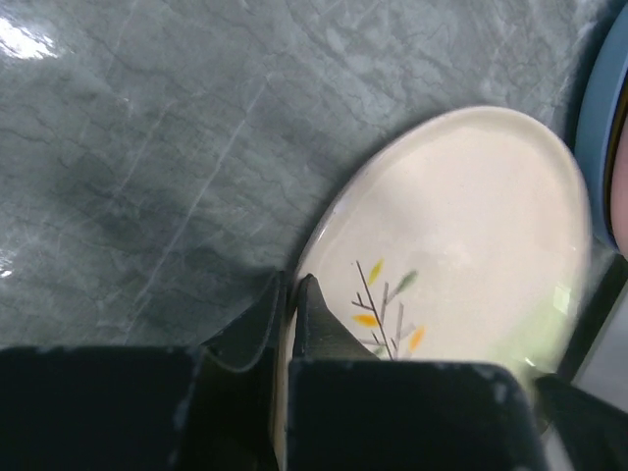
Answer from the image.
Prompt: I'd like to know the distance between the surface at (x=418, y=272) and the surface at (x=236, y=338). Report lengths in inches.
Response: Estimated: 4.9 inches.

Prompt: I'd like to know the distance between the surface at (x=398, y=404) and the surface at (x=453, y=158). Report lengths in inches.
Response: Estimated: 6.6 inches.

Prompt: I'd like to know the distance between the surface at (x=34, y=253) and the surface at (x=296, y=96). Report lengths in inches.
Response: Estimated: 3.8 inches.

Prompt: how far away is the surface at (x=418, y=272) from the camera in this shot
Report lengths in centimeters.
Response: 18.8 centimeters.

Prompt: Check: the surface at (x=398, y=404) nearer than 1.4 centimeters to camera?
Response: nope

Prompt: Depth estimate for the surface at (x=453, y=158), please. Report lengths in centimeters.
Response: The surface at (x=453, y=158) sits about 18.0 centimeters away.

